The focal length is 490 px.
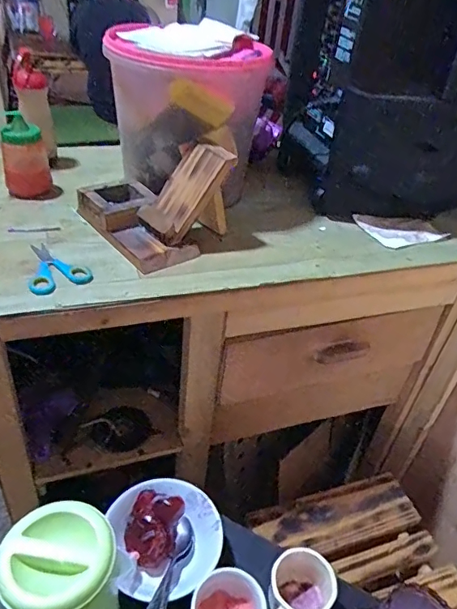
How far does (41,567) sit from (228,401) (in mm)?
384

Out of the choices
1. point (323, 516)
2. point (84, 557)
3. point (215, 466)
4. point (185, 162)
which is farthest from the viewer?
point (215, 466)

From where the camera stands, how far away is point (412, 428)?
1016mm

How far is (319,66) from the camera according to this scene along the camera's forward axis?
0.845 m

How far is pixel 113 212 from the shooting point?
2.404ft

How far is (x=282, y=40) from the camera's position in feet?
3.882

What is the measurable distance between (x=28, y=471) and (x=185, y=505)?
24.8cm

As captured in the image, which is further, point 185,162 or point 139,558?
point 185,162

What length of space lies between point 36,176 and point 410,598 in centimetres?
79.0

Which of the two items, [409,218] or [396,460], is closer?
[409,218]

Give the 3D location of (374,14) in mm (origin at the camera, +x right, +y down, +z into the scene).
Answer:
(215, -426, 717)

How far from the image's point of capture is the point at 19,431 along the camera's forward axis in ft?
2.270

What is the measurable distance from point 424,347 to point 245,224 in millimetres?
412

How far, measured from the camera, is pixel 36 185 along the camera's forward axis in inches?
31.91

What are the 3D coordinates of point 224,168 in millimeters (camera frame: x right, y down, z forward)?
(-6, -193, 694)

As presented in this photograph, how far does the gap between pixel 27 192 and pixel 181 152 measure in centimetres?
27.5

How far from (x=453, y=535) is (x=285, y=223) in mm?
683

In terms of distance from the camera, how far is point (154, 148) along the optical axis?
0.775 m

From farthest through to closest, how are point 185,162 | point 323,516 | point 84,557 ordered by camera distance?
point 323,516 > point 185,162 > point 84,557

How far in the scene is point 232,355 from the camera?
74.1cm

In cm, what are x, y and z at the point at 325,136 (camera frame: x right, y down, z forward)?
(17.1, -29.7, 86.2)

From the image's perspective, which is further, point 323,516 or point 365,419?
point 365,419

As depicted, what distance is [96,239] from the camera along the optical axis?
725 millimetres
